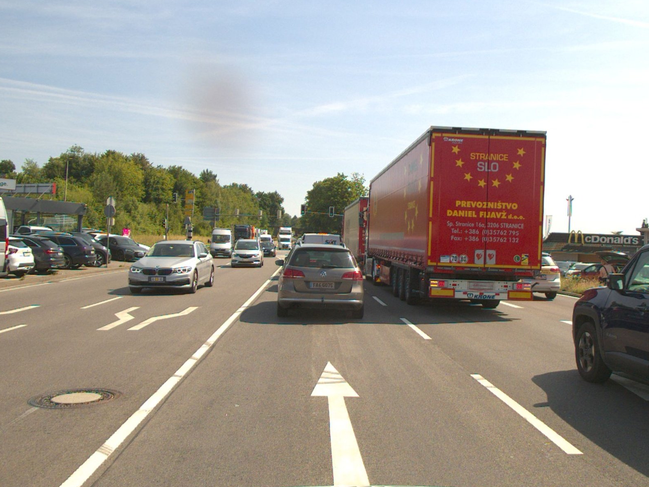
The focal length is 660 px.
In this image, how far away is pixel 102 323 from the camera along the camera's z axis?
40.3ft

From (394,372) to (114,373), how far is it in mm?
3235

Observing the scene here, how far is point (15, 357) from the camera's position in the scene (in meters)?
8.65

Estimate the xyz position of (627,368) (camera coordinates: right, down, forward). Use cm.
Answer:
(320, 126, 694)

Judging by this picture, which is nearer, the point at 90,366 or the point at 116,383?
the point at 116,383

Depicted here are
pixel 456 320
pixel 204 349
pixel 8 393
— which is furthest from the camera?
pixel 456 320

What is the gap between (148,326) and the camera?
1174 cm

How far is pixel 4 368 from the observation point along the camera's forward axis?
25.7 ft

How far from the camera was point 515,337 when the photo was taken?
11.3 m

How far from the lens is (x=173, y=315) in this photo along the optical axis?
13.6 meters

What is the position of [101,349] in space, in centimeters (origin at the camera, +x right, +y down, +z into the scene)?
(-308, 139, 926)

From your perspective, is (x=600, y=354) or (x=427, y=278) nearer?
(x=600, y=354)

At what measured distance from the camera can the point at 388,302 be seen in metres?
17.4

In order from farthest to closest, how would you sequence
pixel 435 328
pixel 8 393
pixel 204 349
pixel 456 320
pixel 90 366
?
pixel 456 320, pixel 435 328, pixel 204 349, pixel 90 366, pixel 8 393

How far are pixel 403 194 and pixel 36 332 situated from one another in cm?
1050

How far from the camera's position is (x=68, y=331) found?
11.2m

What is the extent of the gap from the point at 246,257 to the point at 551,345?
3107 cm

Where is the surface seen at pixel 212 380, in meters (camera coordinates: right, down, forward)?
(-1.21, 1.41, 7.20)

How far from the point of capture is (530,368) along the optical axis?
8.27 m

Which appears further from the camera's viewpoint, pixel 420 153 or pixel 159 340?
pixel 420 153

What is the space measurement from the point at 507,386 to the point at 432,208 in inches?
303

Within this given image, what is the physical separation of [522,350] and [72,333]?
708 centimetres

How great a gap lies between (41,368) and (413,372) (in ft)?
14.4
